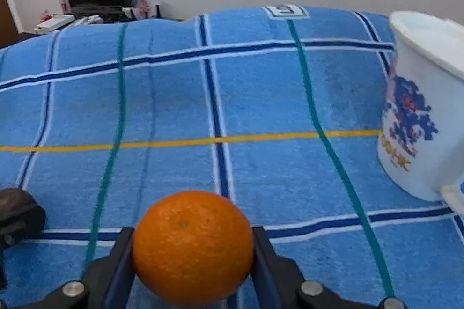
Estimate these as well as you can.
How broad is the orange (cm)? No need to be exact. Reply in plain English.
4 centimeters wide.
What's the length of the vector from the white mug at (429, 110) to the orange at (192, 247) (cm)? No need to be exact. Reply in plain English.
It's about 13 centimeters.
